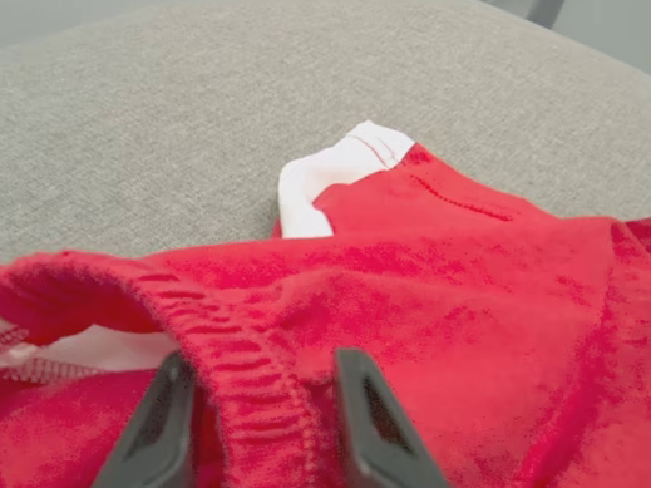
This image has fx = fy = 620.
the waistband @ (x=264, y=433) or the surface at (x=325, y=98) in front = The waistband @ (x=264, y=433).
the surface at (x=486, y=267) distance from lens = 7.0 inches.
closer to camera (the surface at (x=222, y=379) vs the surface at (x=483, y=168)) = The surface at (x=222, y=379).
lens-to-surface at (x=0, y=314) distance = 4.3 inches.
the surface at (x=578, y=356) range from camera = 6.4 inches.
